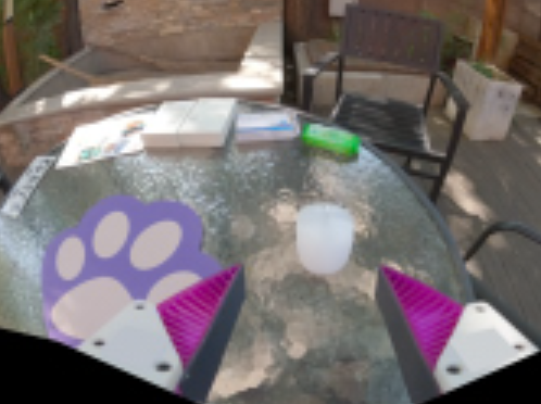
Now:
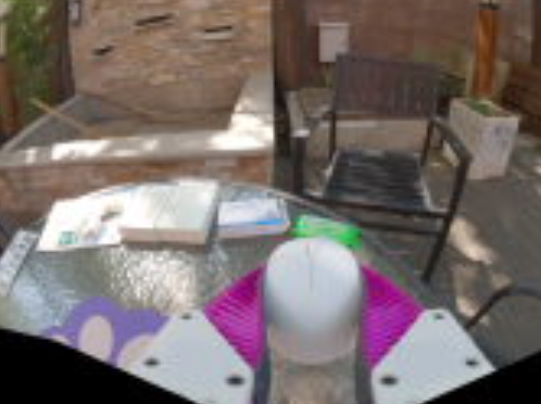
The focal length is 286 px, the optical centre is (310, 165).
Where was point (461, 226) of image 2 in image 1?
[458, 180]
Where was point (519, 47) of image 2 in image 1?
[529, 21]
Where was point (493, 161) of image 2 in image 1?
[494, 124]
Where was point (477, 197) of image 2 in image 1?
[476, 156]
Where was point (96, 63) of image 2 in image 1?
[105, 16]
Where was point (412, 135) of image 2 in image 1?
[416, 90]
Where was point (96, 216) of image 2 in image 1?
[117, 133]
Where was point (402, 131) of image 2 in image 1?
[407, 86]
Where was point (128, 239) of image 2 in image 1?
[150, 146]
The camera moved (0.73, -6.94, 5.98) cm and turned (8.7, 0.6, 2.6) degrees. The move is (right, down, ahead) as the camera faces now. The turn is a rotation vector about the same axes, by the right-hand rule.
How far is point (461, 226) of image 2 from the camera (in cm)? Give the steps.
Match in image 1: (458, 180)
Lens distortion: too large to triangulate
Depth: about 148.0 cm
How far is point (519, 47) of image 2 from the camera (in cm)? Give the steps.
Match in image 1: (529, 21)
Lens distortion: too large to triangulate
Depth: about 323.8 cm
